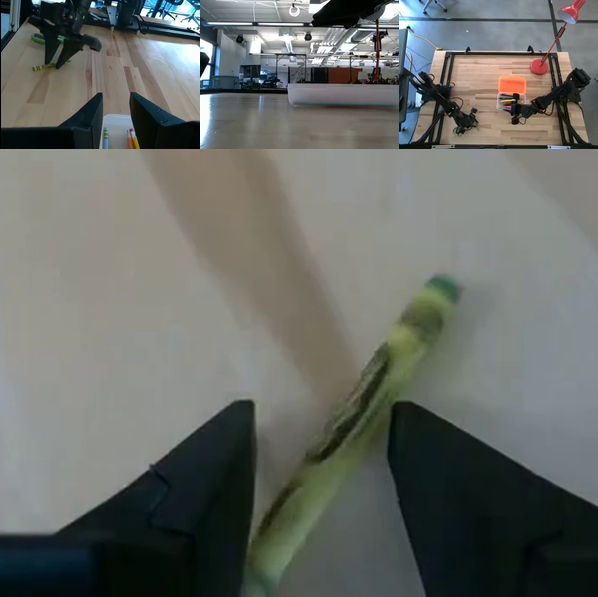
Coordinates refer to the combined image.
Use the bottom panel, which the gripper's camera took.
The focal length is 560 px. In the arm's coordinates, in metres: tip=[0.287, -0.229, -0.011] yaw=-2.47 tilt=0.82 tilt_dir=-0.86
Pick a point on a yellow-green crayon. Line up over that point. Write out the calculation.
Yellow-green crayon: pixel (351, 420)
Where the gripper would land: (333, 431)
Offset right in the image ~ 0.003 m
Offset up in the image ~ -0.001 m
Image right, in the arm's axes = (cos(yaw), sin(yaw)) = (cos(-2.47), sin(-2.47)) = (-0.783, -0.622)
Image up, in the arm's axes = (-sin(yaw), cos(yaw)) = (0.622, -0.783)
Move = offset right * image right + offset up * image up = 0.003 * (-0.783, -0.622) + (-0.001) * (0.622, -0.783) = (-0.003, -0.001) m
Goal = tip + move = (0.287, -0.229) + (-0.003, -0.001) = (0.284, -0.230) m
Length of the move = sqrt((-0.003)**2 + (-0.001)**2) = 0.003 m
Already lined up (within 0.02 m)? 0.003 < 0.02, so yes
